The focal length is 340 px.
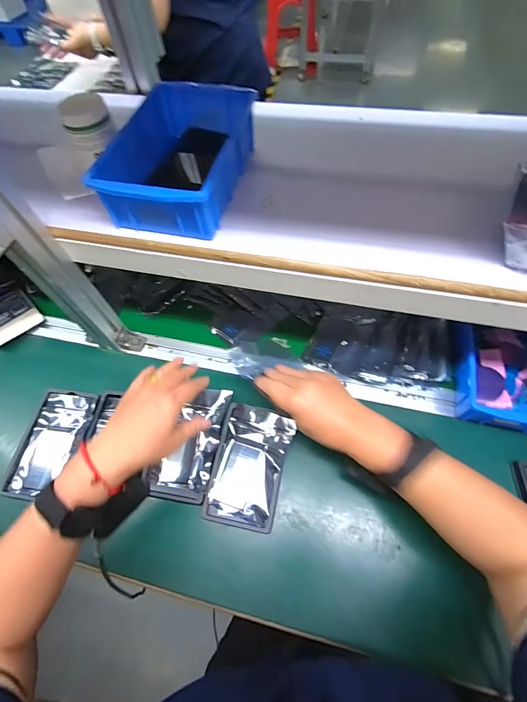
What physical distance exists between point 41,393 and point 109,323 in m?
0.153

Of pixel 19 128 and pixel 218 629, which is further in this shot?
pixel 19 128

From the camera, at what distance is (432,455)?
0.347 metres

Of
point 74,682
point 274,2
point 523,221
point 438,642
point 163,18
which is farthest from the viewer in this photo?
point 274,2

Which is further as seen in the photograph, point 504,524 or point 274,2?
point 274,2

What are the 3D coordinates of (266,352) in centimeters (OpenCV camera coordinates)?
(0.4, 0.2, 51.0)

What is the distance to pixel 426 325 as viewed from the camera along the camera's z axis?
534 millimetres

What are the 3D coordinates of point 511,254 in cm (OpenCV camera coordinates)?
(23.3, -9.1, 31.9)

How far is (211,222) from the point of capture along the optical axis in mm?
356

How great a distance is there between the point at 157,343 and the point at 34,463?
0.814 feet

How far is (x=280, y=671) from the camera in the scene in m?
0.287

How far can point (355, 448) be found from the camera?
0.360m

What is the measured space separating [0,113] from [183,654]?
3.111 feet

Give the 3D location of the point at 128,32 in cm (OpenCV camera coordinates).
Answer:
(-18.8, -44.6, 47.4)

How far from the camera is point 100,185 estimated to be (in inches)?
13.21

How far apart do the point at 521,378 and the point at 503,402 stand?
0.187ft

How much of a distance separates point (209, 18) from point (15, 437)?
0.974m

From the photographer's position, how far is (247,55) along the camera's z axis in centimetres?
87.2

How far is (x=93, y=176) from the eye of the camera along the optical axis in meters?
0.343

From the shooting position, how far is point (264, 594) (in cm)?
46.2

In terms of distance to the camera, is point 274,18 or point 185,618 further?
point 274,18

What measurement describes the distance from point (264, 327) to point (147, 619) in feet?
1.652

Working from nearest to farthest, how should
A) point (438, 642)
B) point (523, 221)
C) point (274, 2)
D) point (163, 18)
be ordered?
point (523, 221), point (438, 642), point (163, 18), point (274, 2)
